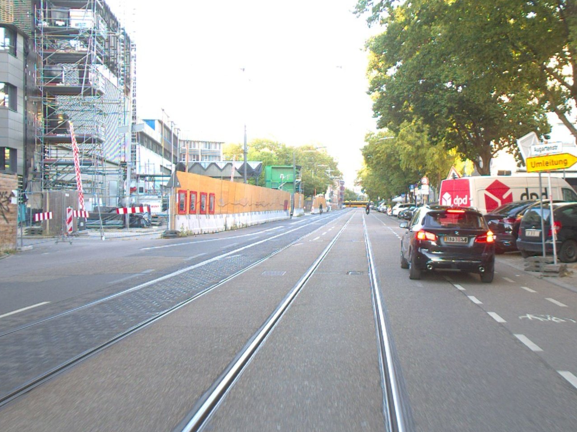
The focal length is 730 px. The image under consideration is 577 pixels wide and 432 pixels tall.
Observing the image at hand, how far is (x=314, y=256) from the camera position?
21226 millimetres

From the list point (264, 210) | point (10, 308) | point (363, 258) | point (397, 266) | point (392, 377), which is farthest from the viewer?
point (264, 210)

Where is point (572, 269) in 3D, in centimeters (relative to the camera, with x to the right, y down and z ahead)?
(661, 119, 1666)

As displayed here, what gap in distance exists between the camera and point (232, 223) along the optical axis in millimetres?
47299

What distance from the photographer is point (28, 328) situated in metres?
9.18

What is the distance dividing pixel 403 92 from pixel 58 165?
2727 cm

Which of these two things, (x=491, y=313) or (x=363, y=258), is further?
(x=363, y=258)

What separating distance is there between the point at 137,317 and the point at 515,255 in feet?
50.8

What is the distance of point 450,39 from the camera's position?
65.1 feet

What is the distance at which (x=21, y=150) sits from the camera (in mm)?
43610

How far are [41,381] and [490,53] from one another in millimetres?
16322

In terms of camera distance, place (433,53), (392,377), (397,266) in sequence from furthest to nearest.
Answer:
(433,53)
(397,266)
(392,377)

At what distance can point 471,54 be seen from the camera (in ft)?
68.8

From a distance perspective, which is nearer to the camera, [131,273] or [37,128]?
[131,273]

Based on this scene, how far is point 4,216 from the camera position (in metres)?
24.7

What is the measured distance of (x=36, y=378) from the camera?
6.42 m

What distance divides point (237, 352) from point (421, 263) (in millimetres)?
8279

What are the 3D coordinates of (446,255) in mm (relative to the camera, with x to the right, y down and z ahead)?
(3246, 779, 14833)

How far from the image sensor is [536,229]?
20.3 metres

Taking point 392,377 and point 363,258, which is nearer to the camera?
point 392,377

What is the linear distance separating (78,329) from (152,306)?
6.92ft

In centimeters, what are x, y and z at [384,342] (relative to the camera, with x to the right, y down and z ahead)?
(107, 135, 809)

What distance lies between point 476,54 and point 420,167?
1581 inches
